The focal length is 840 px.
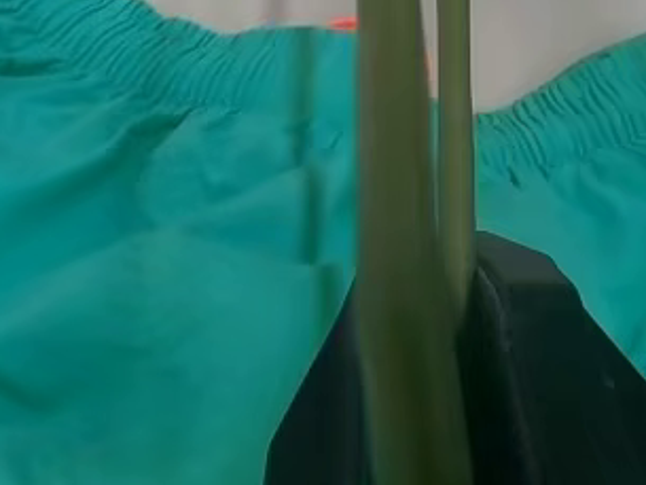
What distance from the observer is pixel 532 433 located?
6.2 cm

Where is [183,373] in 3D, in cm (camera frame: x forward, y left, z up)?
(15.4, 2.5, -2.3)

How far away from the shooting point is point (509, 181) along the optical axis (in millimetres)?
201

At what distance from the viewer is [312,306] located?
6.08 inches

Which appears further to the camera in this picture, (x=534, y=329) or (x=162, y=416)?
(x=162, y=416)

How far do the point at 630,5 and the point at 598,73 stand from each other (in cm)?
6.7

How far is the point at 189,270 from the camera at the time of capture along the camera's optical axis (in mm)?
159

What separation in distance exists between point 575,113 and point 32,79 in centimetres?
13.6

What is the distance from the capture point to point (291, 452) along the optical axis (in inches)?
2.68

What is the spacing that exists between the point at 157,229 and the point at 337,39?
0.219ft

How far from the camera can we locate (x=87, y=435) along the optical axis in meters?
0.154

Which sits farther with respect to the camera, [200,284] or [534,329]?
[200,284]

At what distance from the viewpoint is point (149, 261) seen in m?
0.161

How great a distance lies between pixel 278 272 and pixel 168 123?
0.193 ft

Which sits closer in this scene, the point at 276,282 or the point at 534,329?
the point at 534,329

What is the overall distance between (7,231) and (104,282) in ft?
0.097

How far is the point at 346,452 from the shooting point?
0.214ft

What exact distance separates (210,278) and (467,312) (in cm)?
8.9

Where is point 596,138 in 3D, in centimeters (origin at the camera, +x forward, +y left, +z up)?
(20.8, -7.0, 2.6)

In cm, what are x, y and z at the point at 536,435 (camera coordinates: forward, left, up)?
(6.2, -1.6, -1.4)

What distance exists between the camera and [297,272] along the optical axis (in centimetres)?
15.9
